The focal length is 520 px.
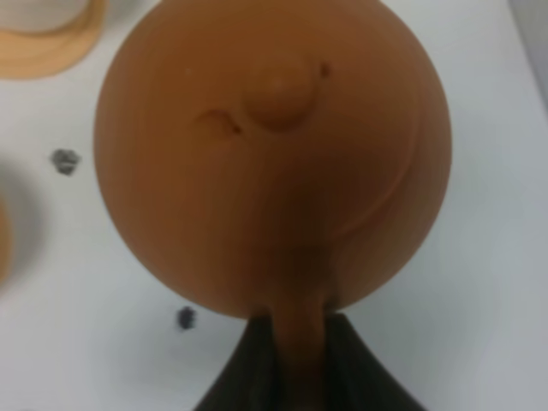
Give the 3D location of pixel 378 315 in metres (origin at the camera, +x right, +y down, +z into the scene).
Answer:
(0.053, 0.056, 0.269)

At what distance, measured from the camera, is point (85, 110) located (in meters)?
0.211

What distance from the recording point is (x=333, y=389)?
97 mm

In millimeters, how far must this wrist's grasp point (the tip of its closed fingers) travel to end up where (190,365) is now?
119

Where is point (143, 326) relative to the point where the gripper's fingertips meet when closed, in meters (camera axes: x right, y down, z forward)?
(-0.057, 0.020, 0.098)

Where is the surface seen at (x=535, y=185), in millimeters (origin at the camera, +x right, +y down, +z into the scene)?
(159, -13, 322)

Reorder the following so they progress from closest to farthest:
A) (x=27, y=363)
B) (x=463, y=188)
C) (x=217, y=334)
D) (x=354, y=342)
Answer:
(x=354, y=342)
(x=27, y=363)
(x=217, y=334)
(x=463, y=188)

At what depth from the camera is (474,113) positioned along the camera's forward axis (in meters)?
0.304

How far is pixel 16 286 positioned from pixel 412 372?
7.68 inches

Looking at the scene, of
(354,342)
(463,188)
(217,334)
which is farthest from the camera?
(463,188)

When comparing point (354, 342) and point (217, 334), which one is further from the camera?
point (217, 334)

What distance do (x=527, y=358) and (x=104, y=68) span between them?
0.925ft

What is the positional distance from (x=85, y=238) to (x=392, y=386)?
0.514 feet

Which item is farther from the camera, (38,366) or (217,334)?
(217,334)

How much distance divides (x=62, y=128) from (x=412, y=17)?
19.1 centimetres

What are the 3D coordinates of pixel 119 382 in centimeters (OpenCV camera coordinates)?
(-6.3, 7.1, 21.3)

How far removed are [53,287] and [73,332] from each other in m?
0.020

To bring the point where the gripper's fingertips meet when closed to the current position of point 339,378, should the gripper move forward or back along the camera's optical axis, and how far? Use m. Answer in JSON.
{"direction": "back", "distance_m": 0.030}

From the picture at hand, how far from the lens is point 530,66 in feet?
1.062

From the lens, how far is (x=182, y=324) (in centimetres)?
22.5

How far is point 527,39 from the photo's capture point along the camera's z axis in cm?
32.4

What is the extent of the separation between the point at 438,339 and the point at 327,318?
195 millimetres

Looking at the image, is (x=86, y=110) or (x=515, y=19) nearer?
(x=86, y=110)

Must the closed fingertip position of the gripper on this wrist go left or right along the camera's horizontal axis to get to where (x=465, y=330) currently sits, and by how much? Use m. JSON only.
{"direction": "right", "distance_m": 0.103}

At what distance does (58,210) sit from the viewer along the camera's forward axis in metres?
0.205

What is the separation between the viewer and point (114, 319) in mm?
213

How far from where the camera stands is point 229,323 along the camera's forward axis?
0.768 ft
